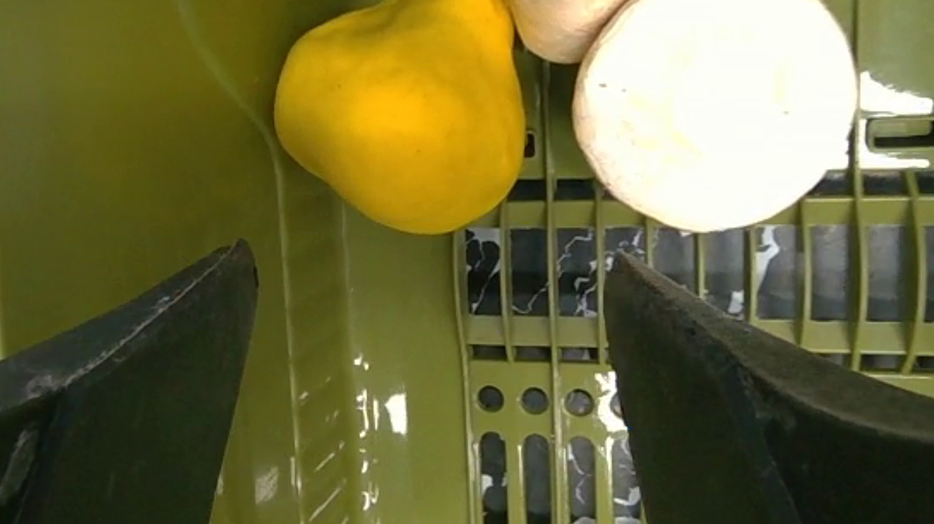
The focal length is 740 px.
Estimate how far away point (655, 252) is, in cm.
24.6
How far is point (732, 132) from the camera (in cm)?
20.2
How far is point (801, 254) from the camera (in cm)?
23.5
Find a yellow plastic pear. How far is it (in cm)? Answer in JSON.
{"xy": [401, 110], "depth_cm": 19.2}
